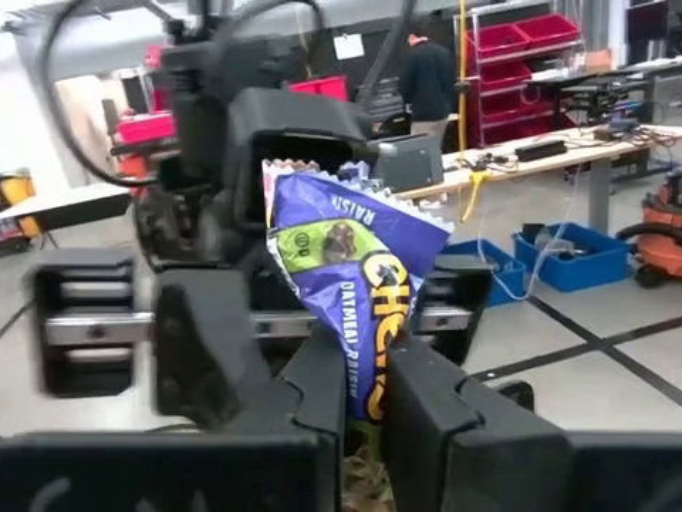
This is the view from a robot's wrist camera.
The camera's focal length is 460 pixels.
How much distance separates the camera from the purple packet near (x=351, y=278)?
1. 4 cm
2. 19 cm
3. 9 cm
3

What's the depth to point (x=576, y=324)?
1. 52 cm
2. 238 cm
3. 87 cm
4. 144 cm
2

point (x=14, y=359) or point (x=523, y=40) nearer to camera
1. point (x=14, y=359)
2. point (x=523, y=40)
1

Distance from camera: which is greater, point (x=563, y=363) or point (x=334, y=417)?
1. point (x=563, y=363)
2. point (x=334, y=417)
1

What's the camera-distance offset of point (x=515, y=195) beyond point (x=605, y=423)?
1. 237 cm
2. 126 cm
1

